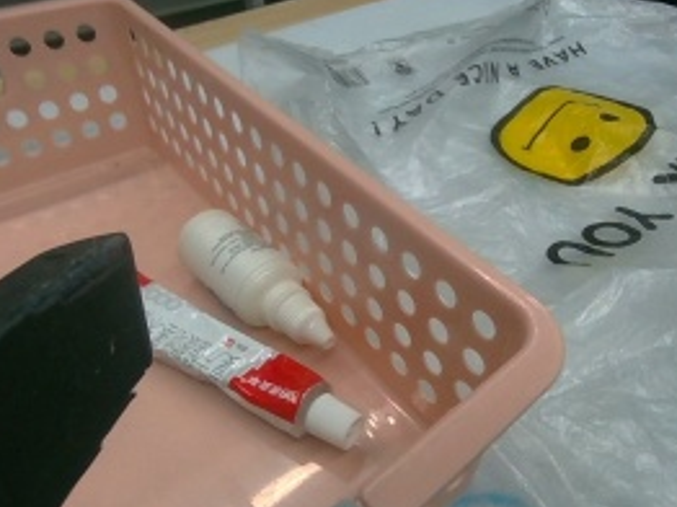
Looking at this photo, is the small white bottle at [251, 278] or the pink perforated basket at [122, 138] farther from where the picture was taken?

The pink perforated basket.

